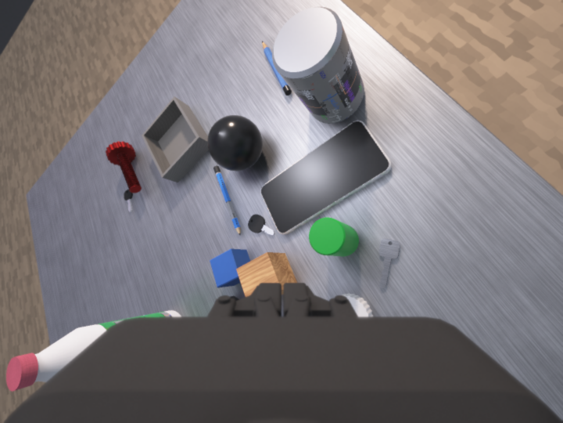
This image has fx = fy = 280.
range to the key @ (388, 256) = 30 centimetres.
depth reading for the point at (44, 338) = 213 centimetres.
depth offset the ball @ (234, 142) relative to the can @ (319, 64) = 9 centimetres.
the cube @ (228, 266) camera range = 36 centimetres.
